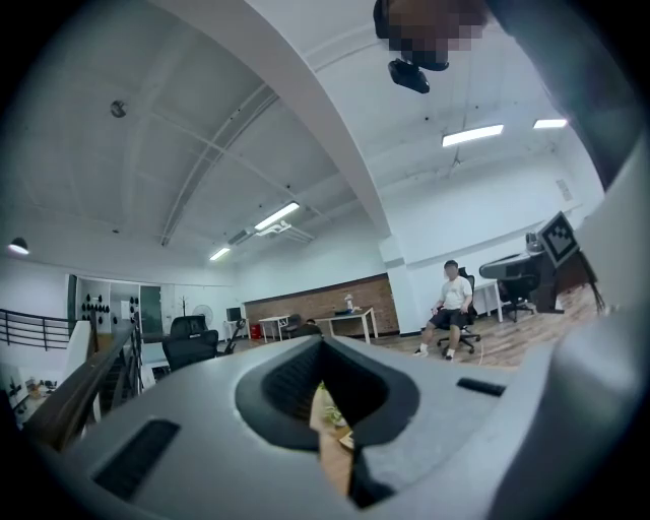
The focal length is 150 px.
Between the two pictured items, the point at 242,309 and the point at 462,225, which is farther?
the point at 242,309

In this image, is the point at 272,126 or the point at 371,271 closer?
the point at 272,126

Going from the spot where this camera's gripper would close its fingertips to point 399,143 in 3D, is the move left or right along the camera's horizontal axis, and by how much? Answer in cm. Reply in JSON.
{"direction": "right", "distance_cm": 124.8}

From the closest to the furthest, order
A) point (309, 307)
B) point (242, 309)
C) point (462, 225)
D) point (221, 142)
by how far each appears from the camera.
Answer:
point (221, 142)
point (462, 225)
point (309, 307)
point (242, 309)

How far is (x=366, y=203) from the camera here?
1.759 meters

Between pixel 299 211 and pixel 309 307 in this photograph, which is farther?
pixel 309 307

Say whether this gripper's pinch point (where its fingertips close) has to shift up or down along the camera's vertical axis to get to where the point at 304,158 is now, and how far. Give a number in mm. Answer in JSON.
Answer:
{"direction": "up", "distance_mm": 1717}

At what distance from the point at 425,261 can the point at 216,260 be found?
627.8cm

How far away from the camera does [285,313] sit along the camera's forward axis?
172.91 inches

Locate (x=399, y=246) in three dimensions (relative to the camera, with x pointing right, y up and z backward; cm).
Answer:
(156.4, 28.7, -294.6)

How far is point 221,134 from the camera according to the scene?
1.475 meters

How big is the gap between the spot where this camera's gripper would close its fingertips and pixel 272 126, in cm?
244.9

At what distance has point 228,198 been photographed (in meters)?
2.687

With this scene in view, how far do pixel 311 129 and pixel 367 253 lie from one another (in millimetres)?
2957

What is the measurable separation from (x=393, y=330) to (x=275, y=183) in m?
3.727

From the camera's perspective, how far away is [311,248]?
4.145m

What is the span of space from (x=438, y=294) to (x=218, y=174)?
182.33 inches

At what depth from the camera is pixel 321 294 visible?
3.939m

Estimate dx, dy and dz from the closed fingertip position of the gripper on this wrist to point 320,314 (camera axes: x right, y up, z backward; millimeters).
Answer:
(-86, -1368, -3770)

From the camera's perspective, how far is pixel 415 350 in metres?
2.012

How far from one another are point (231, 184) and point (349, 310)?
130.97 inches

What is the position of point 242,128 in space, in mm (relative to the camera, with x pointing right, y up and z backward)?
(-1028, 1674, -1445)

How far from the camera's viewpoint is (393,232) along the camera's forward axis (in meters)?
3.156

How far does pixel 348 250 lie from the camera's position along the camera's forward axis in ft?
12.025

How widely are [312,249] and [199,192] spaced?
9.488ft

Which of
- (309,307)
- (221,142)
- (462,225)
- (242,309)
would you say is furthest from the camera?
(242,309)

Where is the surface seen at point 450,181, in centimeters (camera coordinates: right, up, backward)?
(283.8, 177.0, -261.7)
